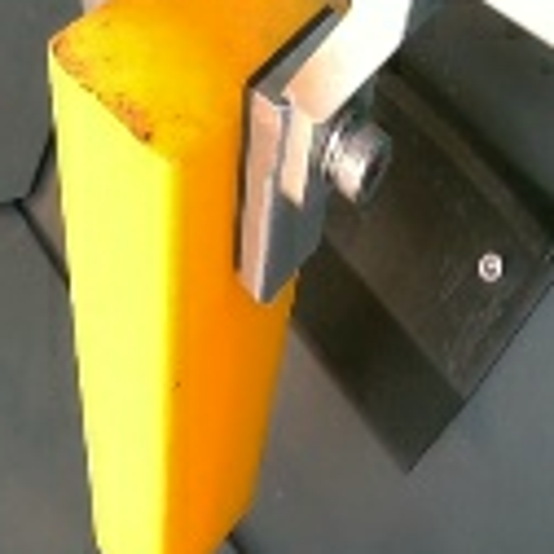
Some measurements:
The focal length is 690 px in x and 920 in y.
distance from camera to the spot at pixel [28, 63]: 0.449 metres
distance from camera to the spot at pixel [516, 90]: 0.329 metres
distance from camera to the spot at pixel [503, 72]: 0.331 metres
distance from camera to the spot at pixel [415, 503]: 0.365 metres
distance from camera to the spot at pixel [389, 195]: 0.353 metres
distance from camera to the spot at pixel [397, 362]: 0.346 metres
